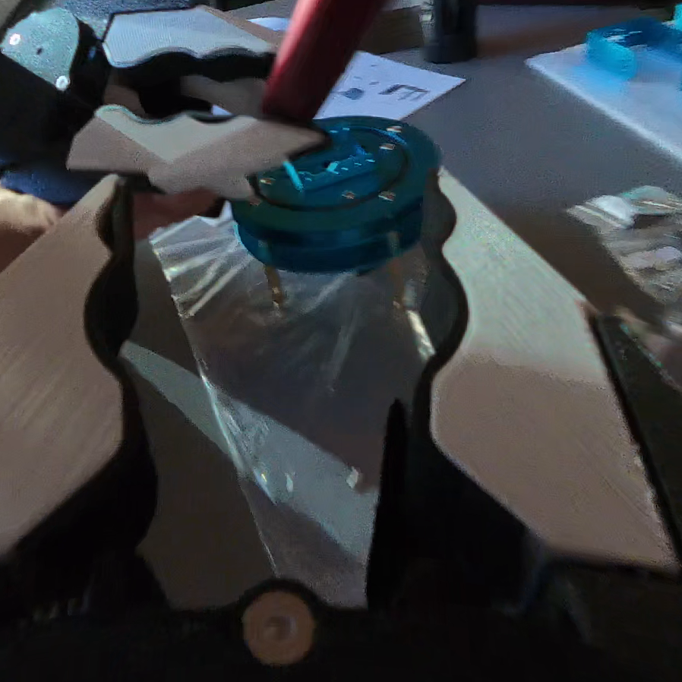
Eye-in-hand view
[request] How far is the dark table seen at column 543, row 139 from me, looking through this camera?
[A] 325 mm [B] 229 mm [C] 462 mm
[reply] [C]
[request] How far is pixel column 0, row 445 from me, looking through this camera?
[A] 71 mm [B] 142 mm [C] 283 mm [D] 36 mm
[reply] [A]
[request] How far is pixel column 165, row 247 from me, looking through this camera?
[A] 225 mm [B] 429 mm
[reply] [B]
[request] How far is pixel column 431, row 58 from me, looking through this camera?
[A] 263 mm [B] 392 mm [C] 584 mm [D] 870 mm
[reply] [C]
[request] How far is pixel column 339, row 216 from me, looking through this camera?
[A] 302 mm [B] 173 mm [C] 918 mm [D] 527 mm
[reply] [A]
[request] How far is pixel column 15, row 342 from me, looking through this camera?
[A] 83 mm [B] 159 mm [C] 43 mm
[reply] [A]
